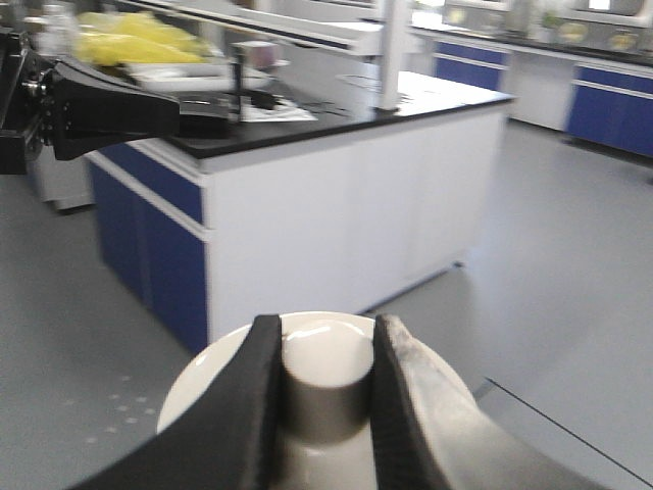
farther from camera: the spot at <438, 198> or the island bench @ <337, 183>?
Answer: the spot at <438, 198>
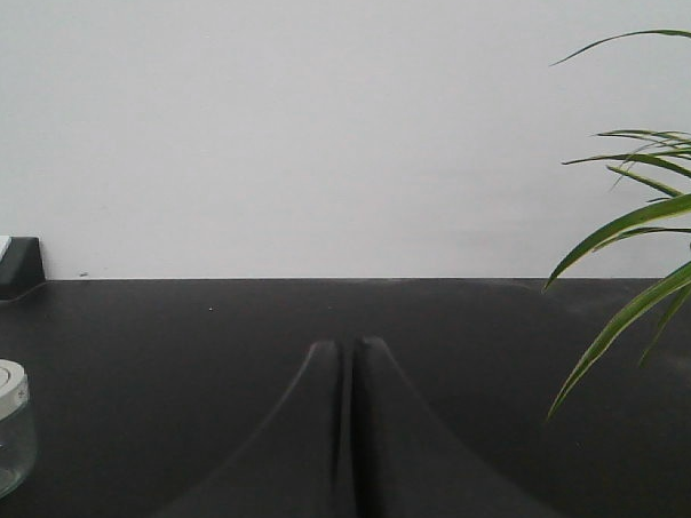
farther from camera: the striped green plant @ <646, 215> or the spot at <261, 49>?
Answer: the spot at <261, 49>
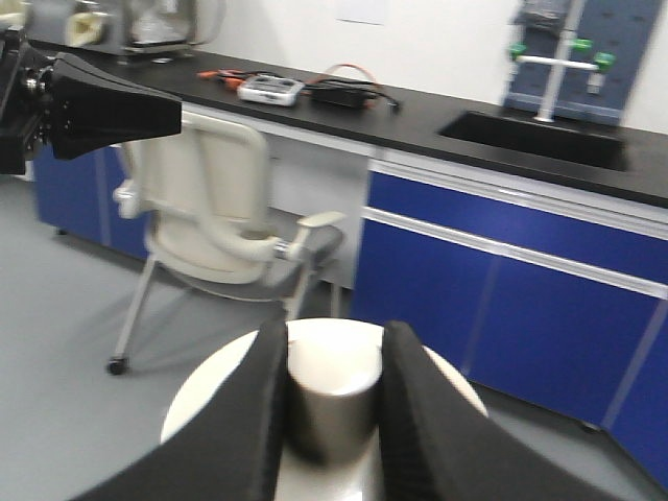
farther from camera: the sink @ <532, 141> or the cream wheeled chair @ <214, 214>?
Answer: the sink
